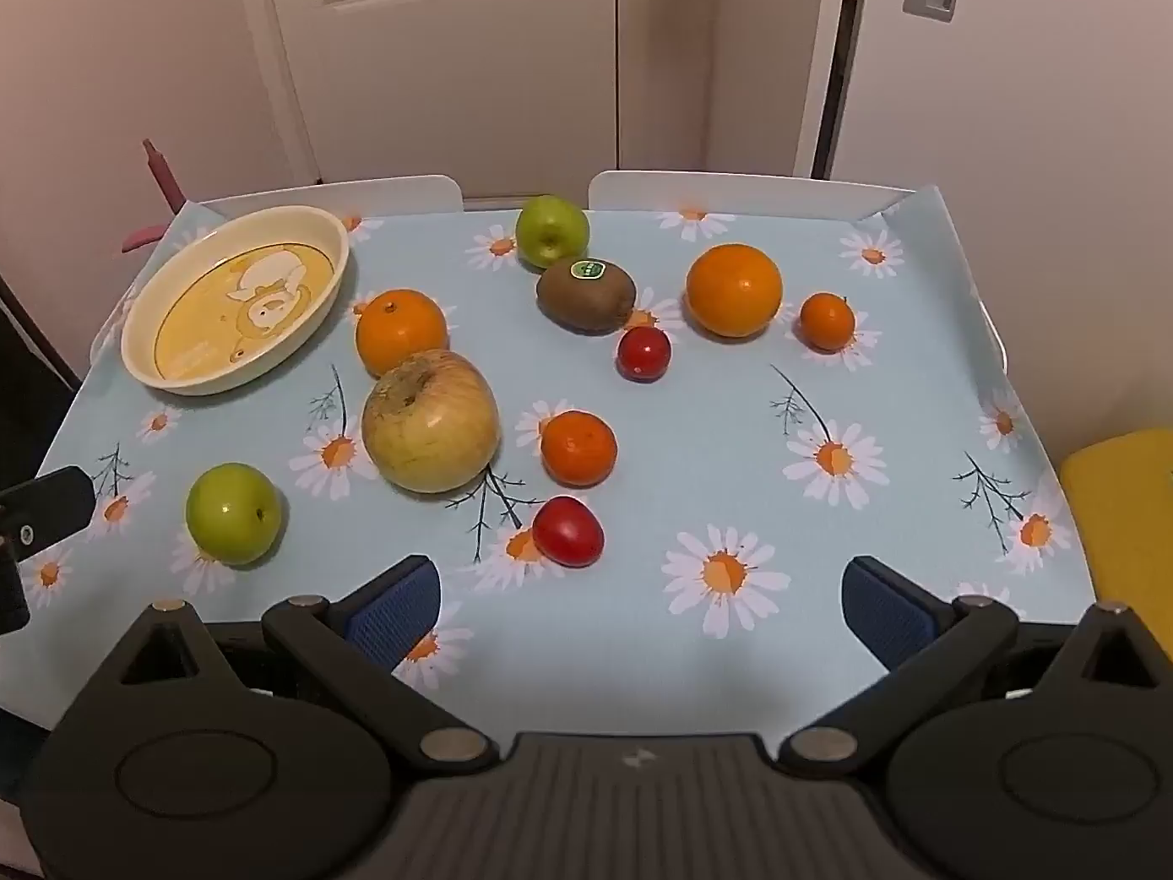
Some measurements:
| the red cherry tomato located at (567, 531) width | 36 mm |
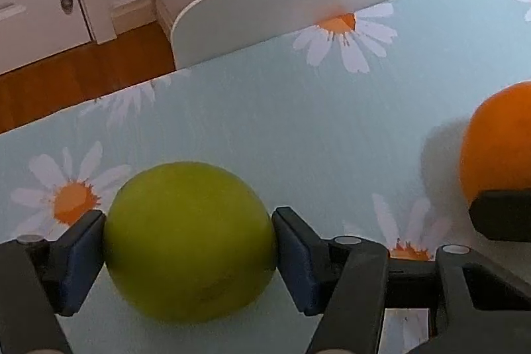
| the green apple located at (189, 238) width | 46 mm |
